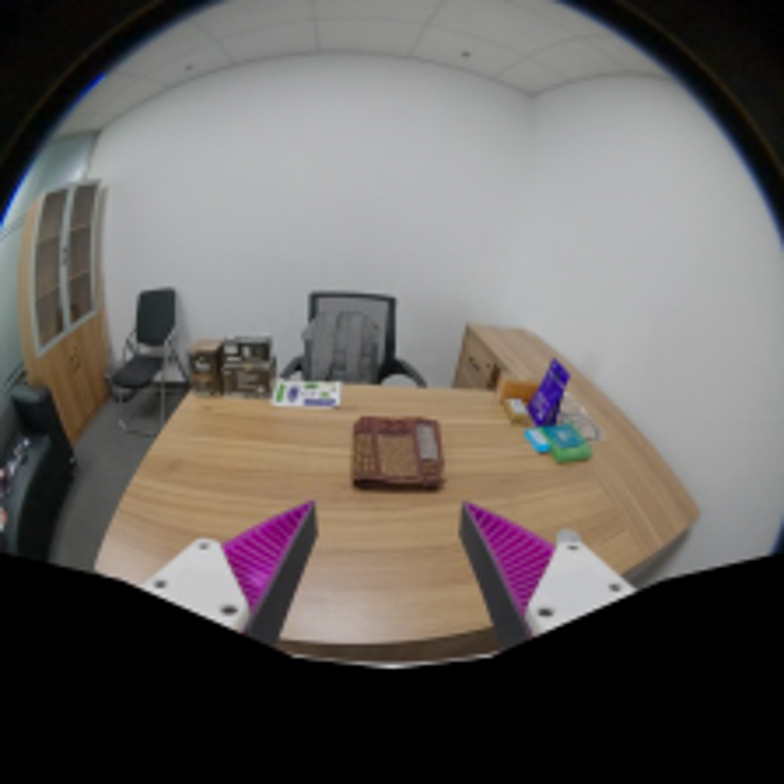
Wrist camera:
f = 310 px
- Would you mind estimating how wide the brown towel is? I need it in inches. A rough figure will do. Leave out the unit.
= 7
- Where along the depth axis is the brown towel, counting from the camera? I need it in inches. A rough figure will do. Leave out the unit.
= 25
